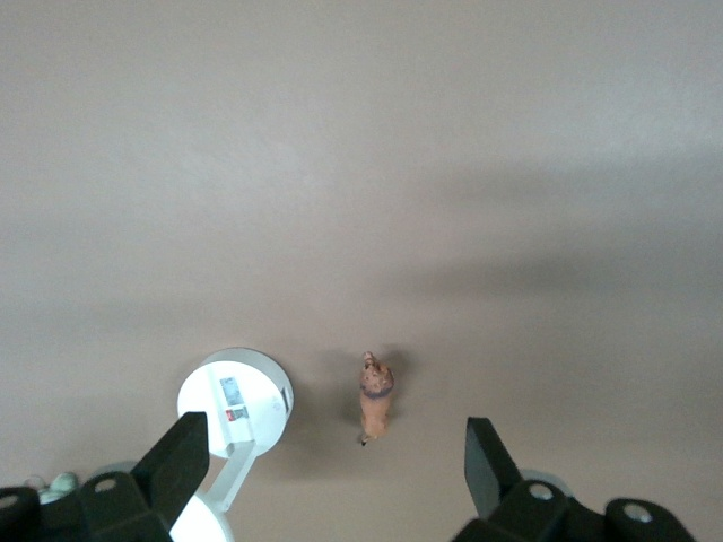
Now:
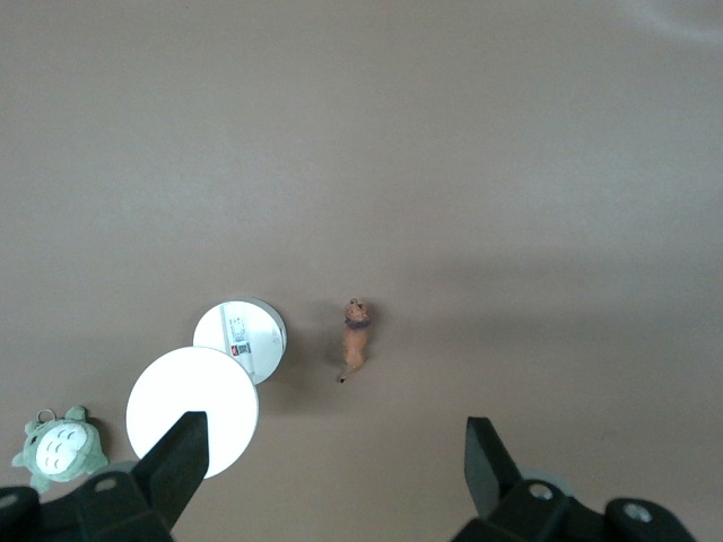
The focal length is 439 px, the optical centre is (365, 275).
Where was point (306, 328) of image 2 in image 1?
[316, 382]
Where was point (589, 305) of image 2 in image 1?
[689, 343]
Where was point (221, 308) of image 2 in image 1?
[209, 369]
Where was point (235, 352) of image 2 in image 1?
[231, 417]
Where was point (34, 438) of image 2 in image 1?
hidden
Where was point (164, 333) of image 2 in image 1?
[149, 392]
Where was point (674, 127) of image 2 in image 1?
out of view
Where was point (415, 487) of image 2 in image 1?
out of view
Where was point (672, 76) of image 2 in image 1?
out of view
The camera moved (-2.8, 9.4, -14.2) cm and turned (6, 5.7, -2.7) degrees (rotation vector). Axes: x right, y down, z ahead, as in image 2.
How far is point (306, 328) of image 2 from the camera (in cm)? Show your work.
In image 1: (316, 382)
Lens distortion: small
Corrected for the turn = (316, 382) rotated by (-6, -5.7, 2.7) degrees = (262, 431)
Shift in y = 431 - 328 = 103 px
Pixels from centre = 431 - 275 = 156 px
Depth = (focal length * move down - pixels from centre * move ahead) / shift = (439 * 9.4 - 156 * (-14.2)) / 103 = (4126.6 - (-2215.2)) / 103 = 6341.8 / 103 = 61.6 cm
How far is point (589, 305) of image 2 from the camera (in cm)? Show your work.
In image 1: (689, 343)
Lens distortion: small
Corrected for the turn = (689, 343) rotated by (-6, -5.7, 2.7) degrees = (628, 399)
Shift in y = 399 - 305 = 94 px
Pixels from centre = 399 - 275 = 124 px
Depth = (focal length * move down - pixels from centre * move ahead) / shift = (439 * 9.4 - 124 * (-14.2)) / 94 = (4126.6 - (-1760.8)) / 94 = 5887.4 / 94 = 62.6 cm
